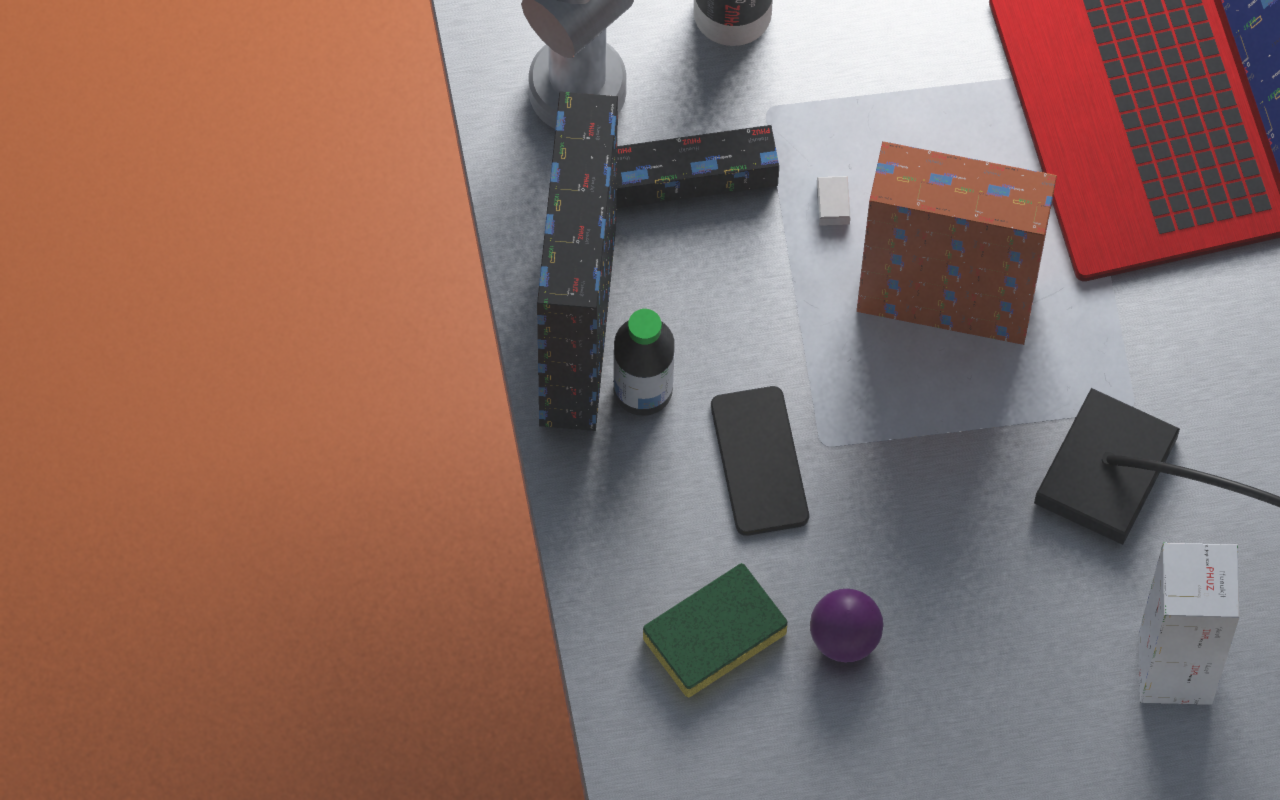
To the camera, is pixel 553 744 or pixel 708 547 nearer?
pixel 708 547

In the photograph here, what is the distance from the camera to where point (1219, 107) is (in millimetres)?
4909

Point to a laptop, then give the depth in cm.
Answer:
(1151,123), 490.0 cm

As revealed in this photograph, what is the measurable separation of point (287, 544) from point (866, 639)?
977 millimetres

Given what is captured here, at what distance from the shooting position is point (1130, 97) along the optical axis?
4.911 meters

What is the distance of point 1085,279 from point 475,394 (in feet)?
2.935

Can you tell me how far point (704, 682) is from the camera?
465.9 cm

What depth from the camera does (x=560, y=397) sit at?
4.714m

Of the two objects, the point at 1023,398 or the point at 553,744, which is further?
the point at 553,744

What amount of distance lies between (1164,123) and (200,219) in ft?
3.908

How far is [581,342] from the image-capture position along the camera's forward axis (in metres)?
4.601

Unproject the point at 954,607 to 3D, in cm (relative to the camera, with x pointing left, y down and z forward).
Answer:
(-28.8, 19.0, 470.9)

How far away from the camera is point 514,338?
4815 millimetres

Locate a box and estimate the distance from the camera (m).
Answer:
(954,242), 4.655 m

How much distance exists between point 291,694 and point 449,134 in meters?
0.673

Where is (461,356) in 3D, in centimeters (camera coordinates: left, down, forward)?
(19.1, -4.7, 551.7)

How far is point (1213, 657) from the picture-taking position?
179.73 inches

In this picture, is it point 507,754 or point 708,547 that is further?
point 507,754

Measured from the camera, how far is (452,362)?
217.08 inches
